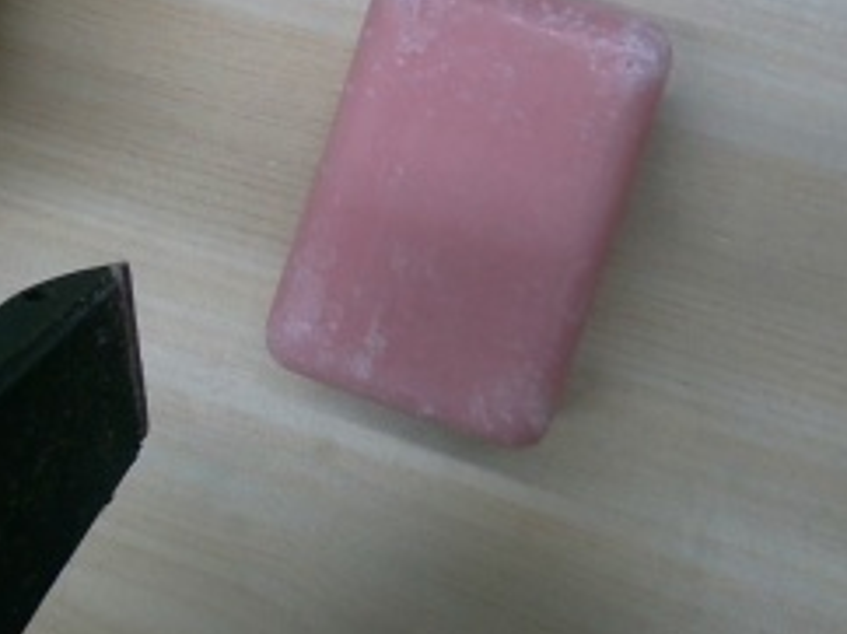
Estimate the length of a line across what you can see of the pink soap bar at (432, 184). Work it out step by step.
Physical size: about 5.0 cm
Edge pixels: (327, 149), (606, 242)
Apparent size = sqrt((606 - 327)^2 + (242 - 149)^2) = 294 px
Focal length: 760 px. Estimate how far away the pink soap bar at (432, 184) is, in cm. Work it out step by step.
Depth = focal length * physical size / apparent size = 760 * 5.0 / 294 = 12.9 cm
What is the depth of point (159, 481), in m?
0.165
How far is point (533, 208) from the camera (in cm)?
12.6
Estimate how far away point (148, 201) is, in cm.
16.6
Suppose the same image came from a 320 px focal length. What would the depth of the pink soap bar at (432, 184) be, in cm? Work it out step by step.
Depth = focal length * physical size / apparent size = 320 * 5.0 / 294 = 5.4 cm
